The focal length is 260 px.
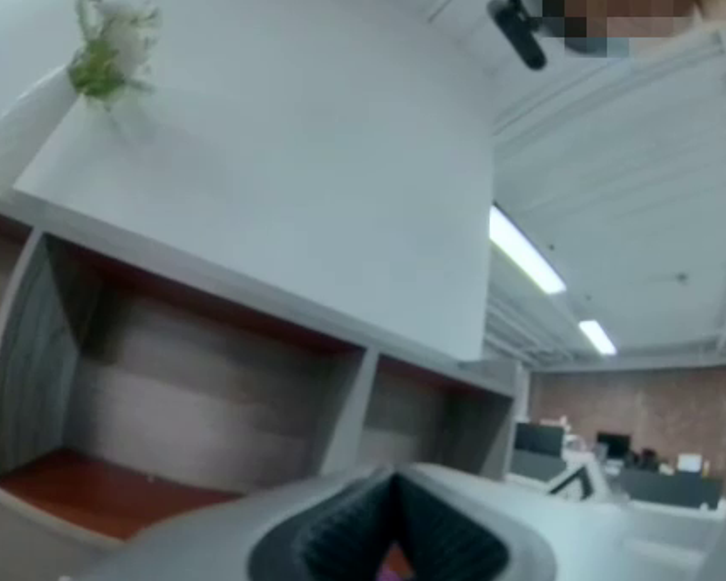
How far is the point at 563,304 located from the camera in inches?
97.13

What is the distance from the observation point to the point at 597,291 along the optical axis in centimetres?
224.9

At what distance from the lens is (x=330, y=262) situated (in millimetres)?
380

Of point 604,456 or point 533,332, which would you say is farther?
point 533,332

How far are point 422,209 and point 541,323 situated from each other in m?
3.845

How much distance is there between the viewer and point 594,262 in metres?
1.941

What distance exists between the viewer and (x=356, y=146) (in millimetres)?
467

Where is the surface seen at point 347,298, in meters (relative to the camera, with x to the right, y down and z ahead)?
(-0.023, 0.011, 0.378)

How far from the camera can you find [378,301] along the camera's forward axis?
15.87 inches

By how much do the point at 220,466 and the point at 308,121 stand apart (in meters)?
0.542

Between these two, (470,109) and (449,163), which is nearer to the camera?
(449,163)

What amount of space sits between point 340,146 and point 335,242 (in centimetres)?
19.5

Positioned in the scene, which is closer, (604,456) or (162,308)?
(162,308)

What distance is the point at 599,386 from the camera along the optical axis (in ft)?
10.493

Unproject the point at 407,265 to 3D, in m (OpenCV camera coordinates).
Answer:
(0.077, -0.045, 0.452)

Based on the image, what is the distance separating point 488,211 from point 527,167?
51.36 inches

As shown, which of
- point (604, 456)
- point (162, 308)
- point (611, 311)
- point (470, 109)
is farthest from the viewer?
point (611, 311)

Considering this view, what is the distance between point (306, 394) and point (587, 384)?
5.337m

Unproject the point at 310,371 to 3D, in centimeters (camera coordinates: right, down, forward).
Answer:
(-6.9, 10.2, 31.7)

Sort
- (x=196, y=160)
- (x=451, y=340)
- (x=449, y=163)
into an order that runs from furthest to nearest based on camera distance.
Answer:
(x=449, y=163)
(x=451, y=340)
(x=196, y=160)

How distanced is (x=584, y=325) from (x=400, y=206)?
3151 millimetres

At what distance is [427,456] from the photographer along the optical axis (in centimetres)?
36.6

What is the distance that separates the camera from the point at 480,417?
344mm
